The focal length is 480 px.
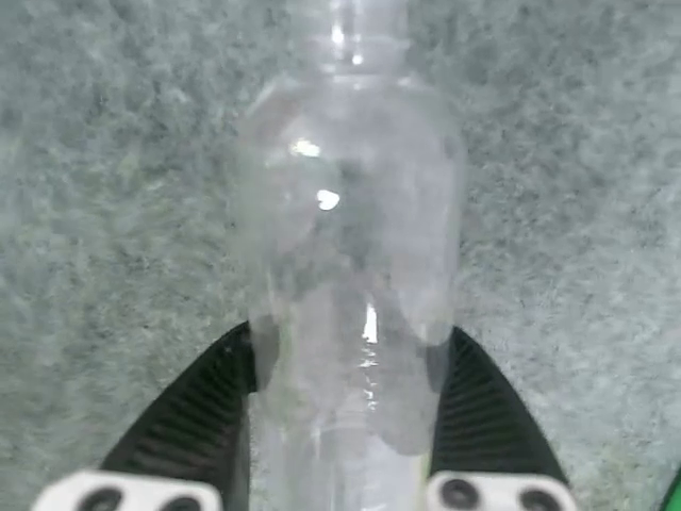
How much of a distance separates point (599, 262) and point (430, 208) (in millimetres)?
69

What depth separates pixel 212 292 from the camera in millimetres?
147

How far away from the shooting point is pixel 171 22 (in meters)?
0.122

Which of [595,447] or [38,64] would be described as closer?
[38,64]

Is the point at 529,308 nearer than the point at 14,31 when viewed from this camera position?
No

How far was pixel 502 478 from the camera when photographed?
7.9 cm

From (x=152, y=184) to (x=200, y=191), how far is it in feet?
0.042

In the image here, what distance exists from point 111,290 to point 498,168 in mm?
122

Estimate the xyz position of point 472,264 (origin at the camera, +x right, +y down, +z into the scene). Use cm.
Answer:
(4.0, 0.3, 15.8)

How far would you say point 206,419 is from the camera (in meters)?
0.093

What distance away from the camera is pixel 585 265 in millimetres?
166

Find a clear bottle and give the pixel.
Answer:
(346, 234)

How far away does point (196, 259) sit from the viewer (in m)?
0.142

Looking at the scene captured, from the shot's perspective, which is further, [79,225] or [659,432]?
[659,432]

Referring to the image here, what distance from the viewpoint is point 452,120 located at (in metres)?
0.141

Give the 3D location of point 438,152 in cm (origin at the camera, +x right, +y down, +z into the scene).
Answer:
(2.5, -3.0, 13.7)

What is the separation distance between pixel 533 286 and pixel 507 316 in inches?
0.54

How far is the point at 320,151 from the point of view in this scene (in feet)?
0.415
